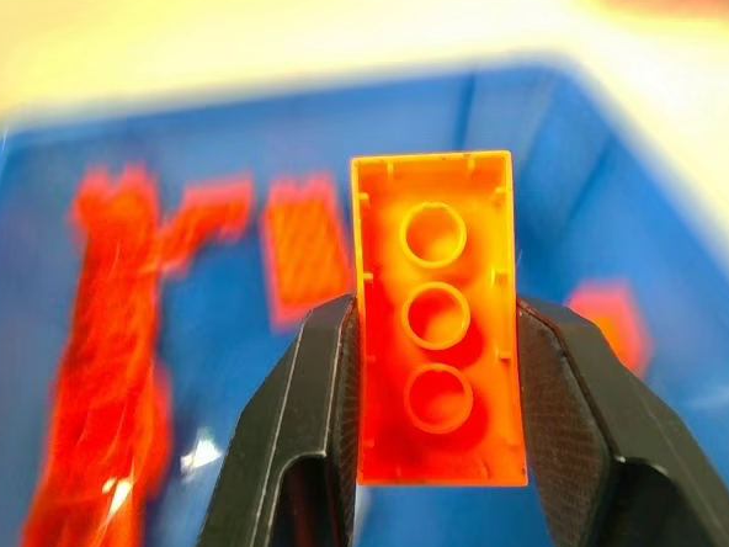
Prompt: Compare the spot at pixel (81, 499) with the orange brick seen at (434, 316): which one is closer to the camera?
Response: The orange brick seen at (434, 316)

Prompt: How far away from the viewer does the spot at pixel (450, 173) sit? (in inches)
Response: 3.9 inches

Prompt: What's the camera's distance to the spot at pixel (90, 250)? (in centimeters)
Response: 20.2 centimeters

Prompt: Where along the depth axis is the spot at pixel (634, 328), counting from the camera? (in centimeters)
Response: 15.6 centimeters

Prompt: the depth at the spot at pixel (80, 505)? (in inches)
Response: 5.9 inches

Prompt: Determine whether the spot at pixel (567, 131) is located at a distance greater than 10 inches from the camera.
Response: No

